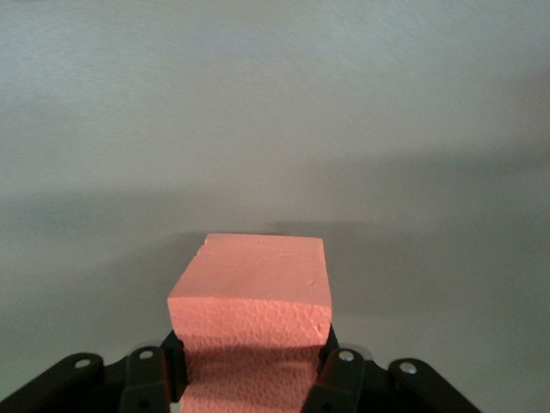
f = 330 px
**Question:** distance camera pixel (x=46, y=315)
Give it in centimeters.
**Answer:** 23.2 cm

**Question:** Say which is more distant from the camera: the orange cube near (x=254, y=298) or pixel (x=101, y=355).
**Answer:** pixel (x=101, y=355)

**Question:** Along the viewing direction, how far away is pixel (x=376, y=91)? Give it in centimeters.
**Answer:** 20.0 cm

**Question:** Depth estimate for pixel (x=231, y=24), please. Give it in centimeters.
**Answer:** 18.6 cm

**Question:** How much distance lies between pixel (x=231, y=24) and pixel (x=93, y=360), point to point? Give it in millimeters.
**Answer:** 175 mm

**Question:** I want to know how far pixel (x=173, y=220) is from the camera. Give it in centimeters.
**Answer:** 21.6 cm

